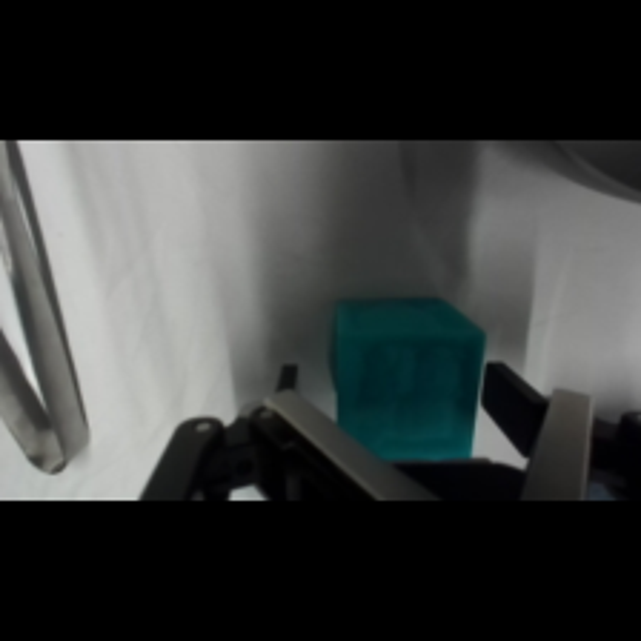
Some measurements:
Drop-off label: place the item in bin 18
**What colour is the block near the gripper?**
Teal, a dark blue-green

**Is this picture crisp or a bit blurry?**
The picture is a bit blurry, with soft edges throughout.

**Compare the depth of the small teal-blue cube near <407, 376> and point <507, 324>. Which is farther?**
point <507, 324>

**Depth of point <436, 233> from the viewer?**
165mm

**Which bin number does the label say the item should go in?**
The label says the item should go in bin 18.

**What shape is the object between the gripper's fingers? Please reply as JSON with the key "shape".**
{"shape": "cube"}

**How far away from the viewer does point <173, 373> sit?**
188mm

